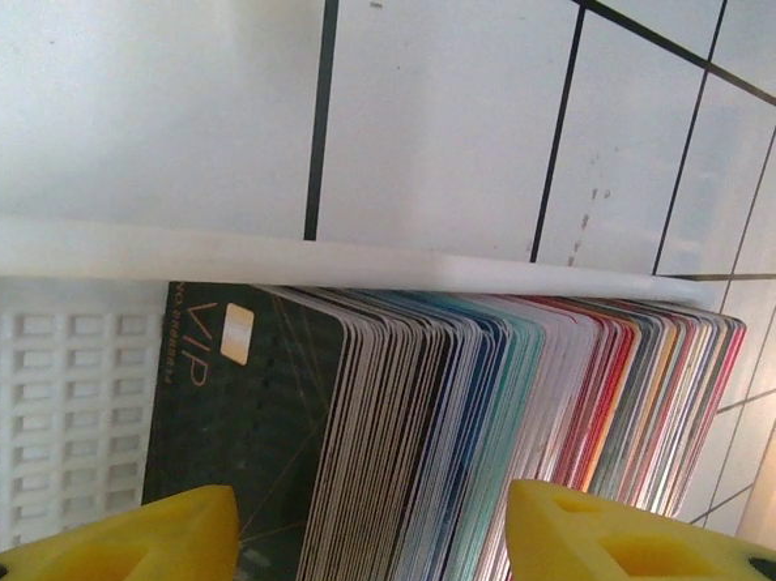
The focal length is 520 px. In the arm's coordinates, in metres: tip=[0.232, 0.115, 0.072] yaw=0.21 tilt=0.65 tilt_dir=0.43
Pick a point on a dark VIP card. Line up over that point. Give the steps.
Dark VIP card: pixel (234, 418)
Going straight down, the gripper lands at: (358, 499)
Offset right in the image ≈ -0.011 m
Offset up in the image ≈ 0.010 m
Image right, in the arm's axes = (cos(yaw), sin(yaw)) = (cos(0.21), sin(0.21)) = (0.978, 0.208)
Image up, in the arm's axes = (-sin(yaw), cos(yaw)) = (-0.208, 0.978)
Move = offset right * image right + offset up * image up = -0.011 * (0.978, 0.208) + 0.010 * (-0.208, 0.978) = (-0.013, 0.007) m
New position = tip + move = (0.232, 0.115) + (-0.013, 0.007) = (0.219, 0.122) m
Distance to move = sqrt((-0.013)^2 + 0.007^2) = 0.015 m
Lined up before the move (within 0.02 m)? 0.015 < 0.02, so yes
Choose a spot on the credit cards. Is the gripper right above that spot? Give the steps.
Credit cards: pixel (489, 432)
Going straight down, the gripper lands at: (358, 499)
Offset right in the image ≈ 0.036 m
Offset up in the image ≈ 0.001 m
Image right, in the arm's axes = (cos(yaw), sin(yaw)) = (cos(0.21), sin(0.21)) = (0.978, 0.208)
Image up, in the arm's axes = (-sin(yaw), cos(yaw)) = (-0.208, 0.978)
Move = offset right * image right + offset up * image up = 0.036 * (0.978, 0.208) + 0.001 * (-0.208, 0.978) = (0.035, 0.008) m
New position = tip + move = (0.232, 0.115) + (0.035, 0.008) = (0.267, 0.123) m
Distance to move = sqrt(0.035^2 + 0.008^2) = 0.036 m
Lined up (within 0.02 m)? 0.036 >= 0.02, so no
